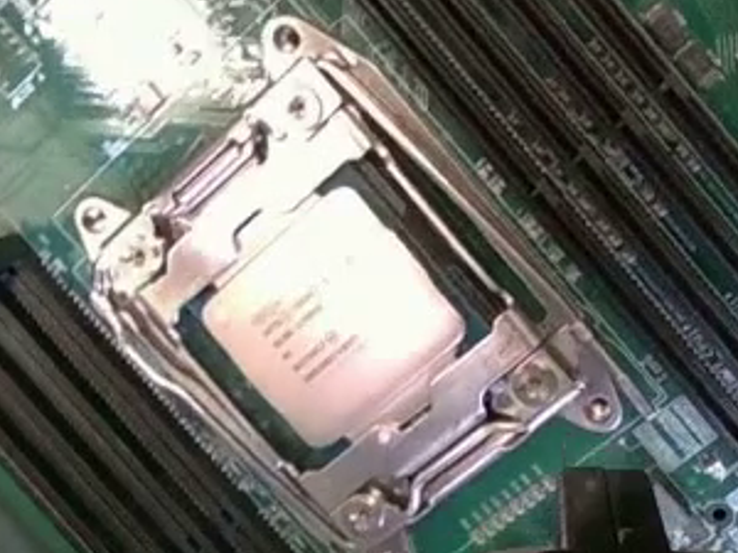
How far from the camera would you say the cpu at (328,320) is?
A) 0.11 meters
B) 0.56 meters
C) 0.19 meters
D) 0.33 meters
C
how far away is the point at (557,229) from the camera in this shot
A) 0.18 meters
B) 0.11 meters
A
Of the point at (726,259) and the point at (62,345), which lies nearer to the camera?
A) the point at (726,259)
B) the point at (62,345)
A
